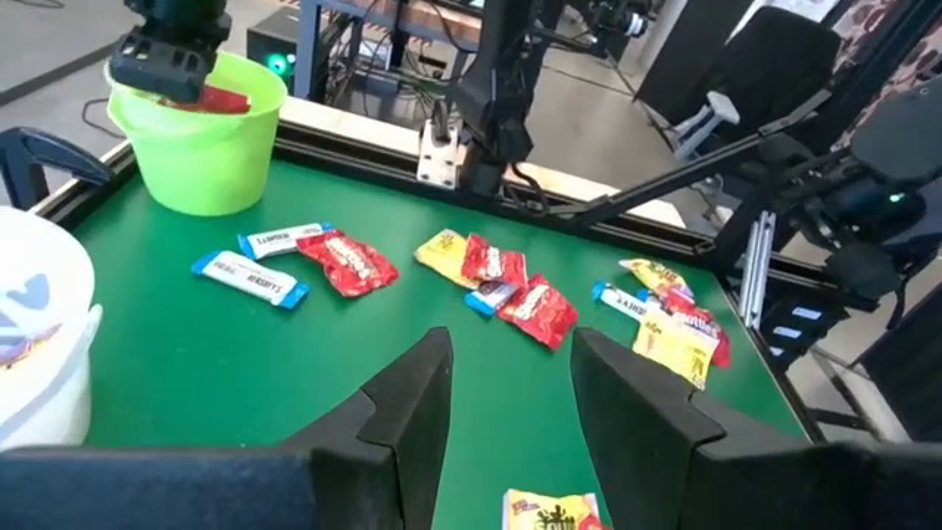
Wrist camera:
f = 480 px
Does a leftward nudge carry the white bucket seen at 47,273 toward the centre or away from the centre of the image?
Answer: away from the centre
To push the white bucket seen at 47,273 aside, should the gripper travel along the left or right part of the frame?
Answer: left
